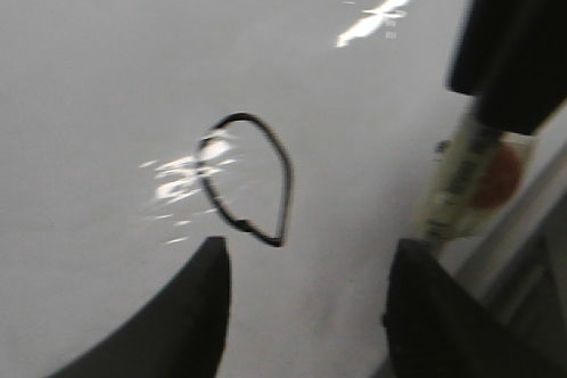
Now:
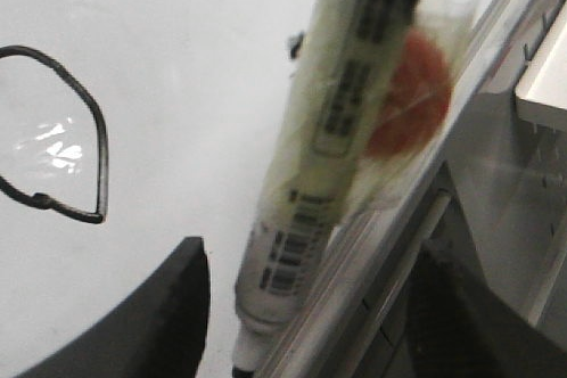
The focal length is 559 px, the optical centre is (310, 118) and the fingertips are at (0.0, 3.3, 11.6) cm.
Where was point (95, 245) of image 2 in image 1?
[274, 262]
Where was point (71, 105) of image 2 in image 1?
[270, 157]
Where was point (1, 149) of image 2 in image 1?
[223, 185]
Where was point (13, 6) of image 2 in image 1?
[242, 84]
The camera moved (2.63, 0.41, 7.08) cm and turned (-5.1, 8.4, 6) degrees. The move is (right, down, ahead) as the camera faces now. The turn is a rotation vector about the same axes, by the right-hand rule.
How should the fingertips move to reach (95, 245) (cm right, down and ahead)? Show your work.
In image 1: (274, 262)
Lens distortion: small
Without the rotation = (274, 262) rotated by (5.1, -8.4, -6) degrees = (205, 219)
Shift in x = 205 − 95 = 110 px
Pixels from centre = 205 − 310 = -105 px
Depth = (focal length × move right − pixels from centre × move ahead) / shift = (559 × 2.63 − (-105) × 7.08) / 110 = (1470.17 − (-743.4)) / 110 = 2213.57 / 110 = 20.1 cm
Right of the camera = (x − centre x) × depth / focal length = (95 − 310) × 20.1 / 559 = -7.7 cm
Down from the camera = (y − centre y) × depth / focal length = (245 − 118) × 20.1 / 559 = 4.6 cm
Offset = (right, down, depth) − fingertips = (-7.7, 4.6, 20.1) − (0.0, 3.3, 11.6) = (-7.7, 1.3, 8.5) cm
Between the fingers? no
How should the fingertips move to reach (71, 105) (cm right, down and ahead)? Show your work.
In image 1: (270, 157)
Lens distortion: small
Without the rotation = (270, 157) rotated by (5.1, -8.4, -6) degrees = (188, 116)
Shift in x = 188 − 71 = 117 px
Pixels from centre = 188 − 310 = -122 px
Depth = (focal length × move right − pixels from centre × move ahead) / shift = (559 × 2.63 − (-122) × 7.08) / 117 = (1470.17 − (-863.76)) / 117 = 2333.93 / 117 = 19.9 cm
Right of the camera = (x − centre x) × depth / focal length = (71 − 310) × 19.9 / 559 = -8.5 cm
Down from the camera = (y − centre y) × depth / focal length = (105 − 118) × 19.9 / 559 = -0.5 cm
Offset = (right, down, depth) − fingertips = (-8.5, -0.5, 19.9) − (0.0, 3.3, 11.6) = (-8.5, -3.8, 8.3) cm
Between the fingers? no
